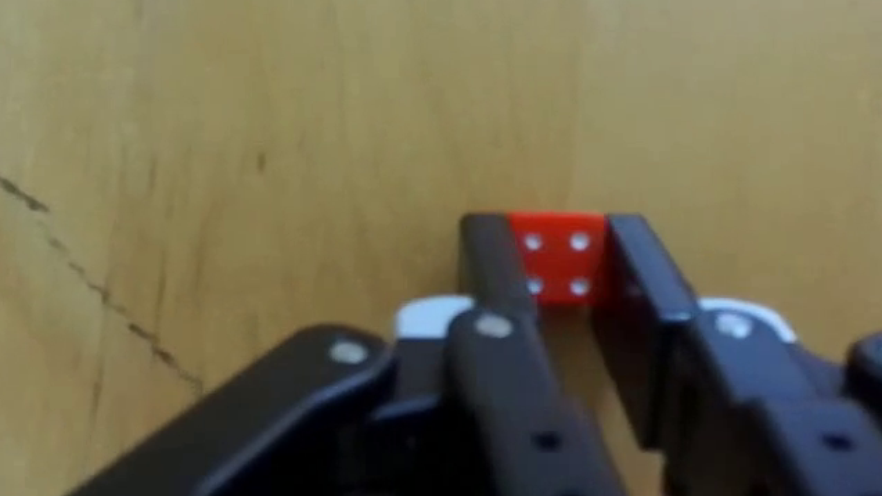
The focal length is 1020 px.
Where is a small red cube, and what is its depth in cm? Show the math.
Location: (561, 262)
Edge pixels: (557, 212), (557, 305)
Apparent size = 305 - 212 = 93 px
Actual size ~ 1.5 cm
Depth = focal length * actual size / apparent size = 1020 * 1.5 / 93 = 16.5 cm
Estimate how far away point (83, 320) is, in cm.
17.5
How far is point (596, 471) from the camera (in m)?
0.09
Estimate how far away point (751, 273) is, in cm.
17.7
